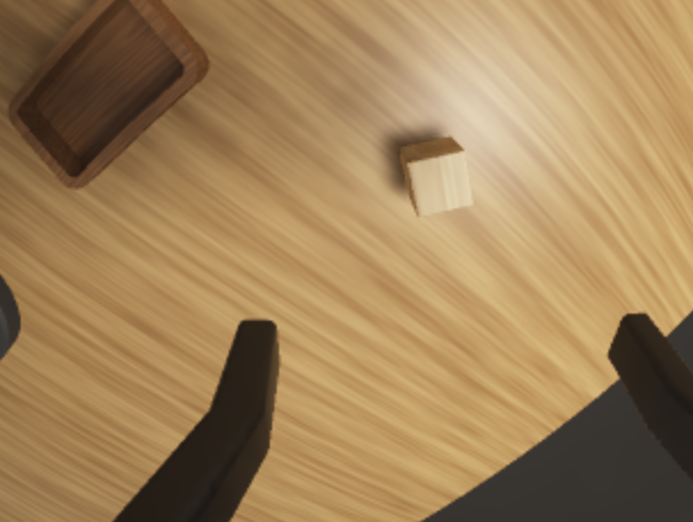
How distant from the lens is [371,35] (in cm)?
21.8

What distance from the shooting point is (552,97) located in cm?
23.4

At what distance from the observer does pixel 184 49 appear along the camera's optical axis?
0.20m

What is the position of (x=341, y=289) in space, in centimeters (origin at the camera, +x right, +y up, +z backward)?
(-0.3, -1.7, -28.4)

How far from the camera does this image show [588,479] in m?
1.52

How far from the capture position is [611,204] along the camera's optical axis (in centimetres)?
26.5

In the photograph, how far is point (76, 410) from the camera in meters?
0.33

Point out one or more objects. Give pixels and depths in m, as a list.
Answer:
- block (435, 177): 0.225 m
- tray (106, 83): 0.218 m

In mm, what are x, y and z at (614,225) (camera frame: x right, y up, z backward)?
(164, 22, -271)

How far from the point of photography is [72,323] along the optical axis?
290 mm

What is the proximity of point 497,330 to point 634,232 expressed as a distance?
110 mm

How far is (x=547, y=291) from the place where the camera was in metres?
0.29
